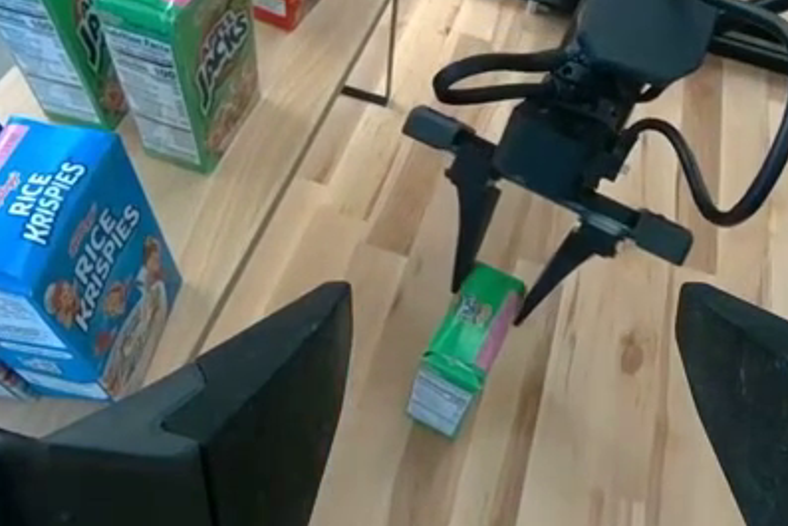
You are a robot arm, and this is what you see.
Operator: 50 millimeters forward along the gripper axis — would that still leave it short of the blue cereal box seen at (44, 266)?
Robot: Yep.
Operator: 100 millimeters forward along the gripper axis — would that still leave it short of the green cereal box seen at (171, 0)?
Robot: Yep.
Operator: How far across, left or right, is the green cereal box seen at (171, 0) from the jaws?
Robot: I'd say 14.6 centimeters left.
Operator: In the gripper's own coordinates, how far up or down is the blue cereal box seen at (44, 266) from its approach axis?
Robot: It's 3.9 centimeters down.
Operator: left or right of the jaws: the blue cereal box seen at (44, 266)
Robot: The blue cereal box seen at (44, 266)? left.
